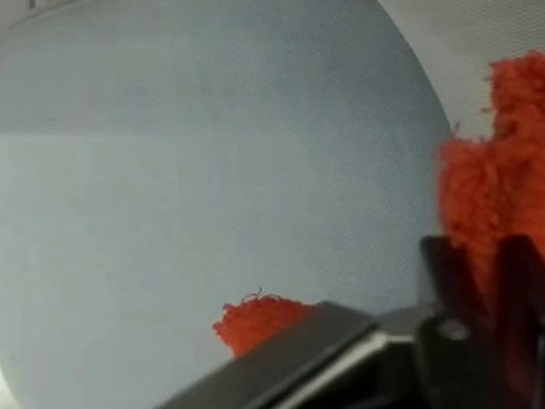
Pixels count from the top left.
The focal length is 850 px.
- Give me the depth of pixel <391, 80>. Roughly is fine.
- Approx. 744 mm.
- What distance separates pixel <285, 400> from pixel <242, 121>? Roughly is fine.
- Approx. 672 mm.
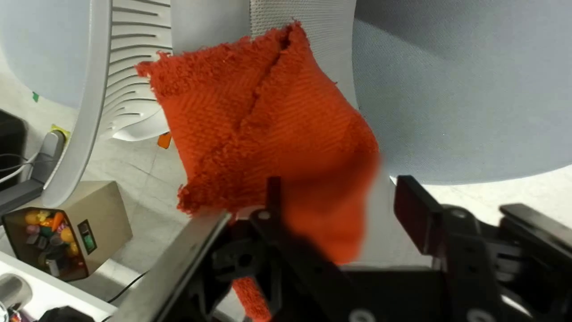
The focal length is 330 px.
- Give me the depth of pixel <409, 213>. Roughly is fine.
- Approx. 151 mm.
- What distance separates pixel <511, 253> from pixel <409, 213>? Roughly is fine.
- Approx. 44 mm.
